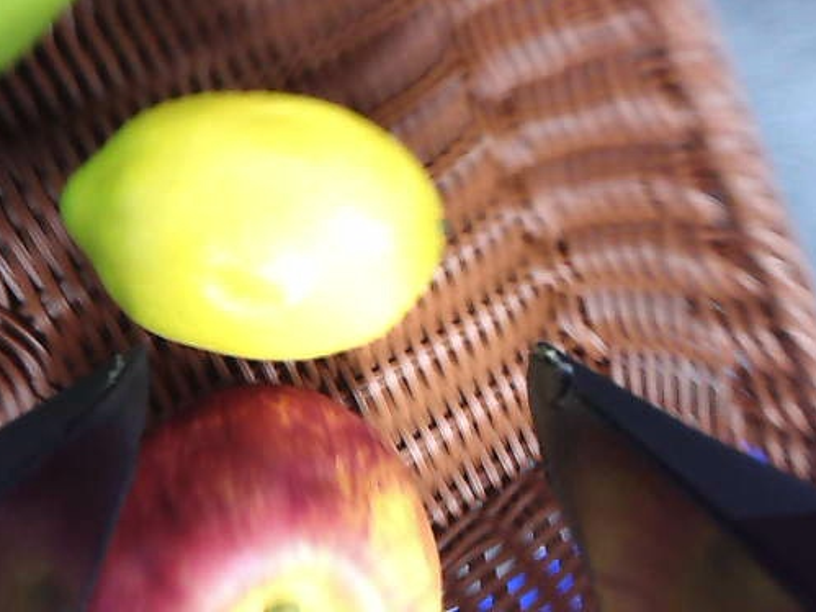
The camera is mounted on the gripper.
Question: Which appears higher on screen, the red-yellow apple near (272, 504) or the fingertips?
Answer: The fingertips

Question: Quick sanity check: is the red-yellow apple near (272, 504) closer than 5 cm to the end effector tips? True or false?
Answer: True

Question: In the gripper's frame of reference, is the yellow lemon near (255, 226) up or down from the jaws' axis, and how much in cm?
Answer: up 2.1

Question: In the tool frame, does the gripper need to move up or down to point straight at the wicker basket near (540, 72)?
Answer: up

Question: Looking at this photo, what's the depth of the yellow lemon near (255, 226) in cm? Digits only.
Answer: 14.1

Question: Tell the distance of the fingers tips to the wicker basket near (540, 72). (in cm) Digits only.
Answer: 10.1

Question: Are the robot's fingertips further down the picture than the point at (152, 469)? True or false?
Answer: False

